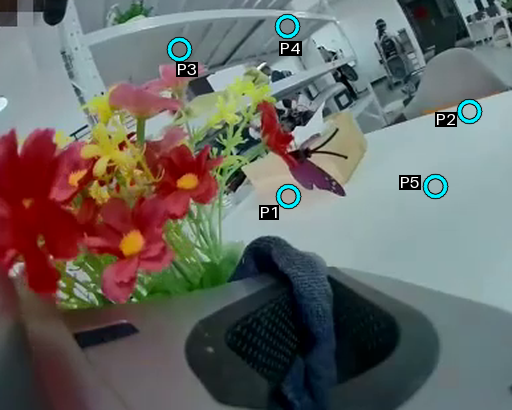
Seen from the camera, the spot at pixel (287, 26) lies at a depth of 111.6 cm.
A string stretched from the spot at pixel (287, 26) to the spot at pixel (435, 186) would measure 159.3 cm.
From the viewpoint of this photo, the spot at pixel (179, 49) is 85.3 cm away.
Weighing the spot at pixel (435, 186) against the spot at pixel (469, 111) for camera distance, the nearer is the spot at pixel (435, 186).
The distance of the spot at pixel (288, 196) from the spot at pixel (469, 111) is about 34.8 cm.
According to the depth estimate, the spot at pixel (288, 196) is 36.2 cm from the camera.
